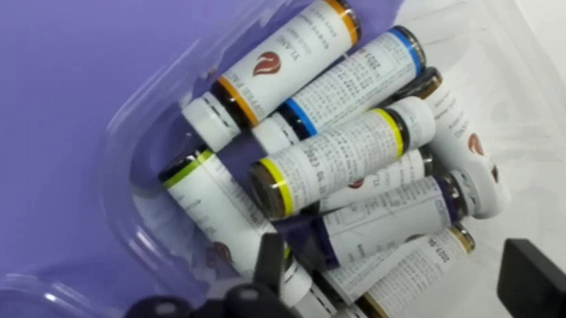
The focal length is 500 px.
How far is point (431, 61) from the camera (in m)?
0.236
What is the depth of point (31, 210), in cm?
20.5
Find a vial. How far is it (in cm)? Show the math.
Location: (317, 35)
Opposite edges: (198, 133), (351, 8)
Size in pixels = sqrt((351 - 198)^2 + (133 - 8)^2) = 198 px
Real size: about 7.8 cm
Depth = focal length * real size / size in pixels = 500 * 7.8 / 198 = 19.7 cm
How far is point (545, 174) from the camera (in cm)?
27.4
